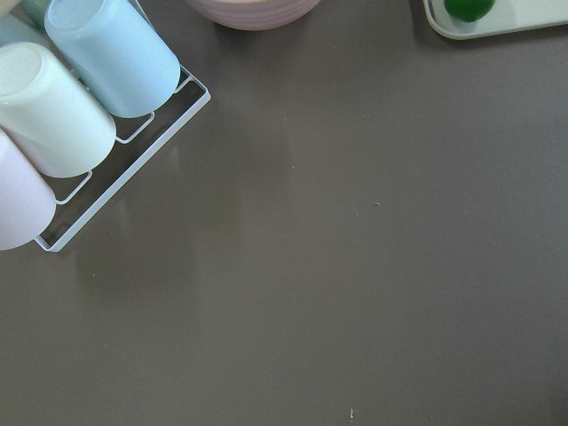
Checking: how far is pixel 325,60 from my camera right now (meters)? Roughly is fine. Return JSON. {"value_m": 0.43}
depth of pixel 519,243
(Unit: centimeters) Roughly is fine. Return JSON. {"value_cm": 38}
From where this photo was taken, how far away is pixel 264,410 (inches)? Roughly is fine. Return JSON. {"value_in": 15}
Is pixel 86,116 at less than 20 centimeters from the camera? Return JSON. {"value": false}
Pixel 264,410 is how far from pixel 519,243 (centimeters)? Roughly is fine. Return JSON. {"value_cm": 28}
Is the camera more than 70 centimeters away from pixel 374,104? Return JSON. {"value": false}
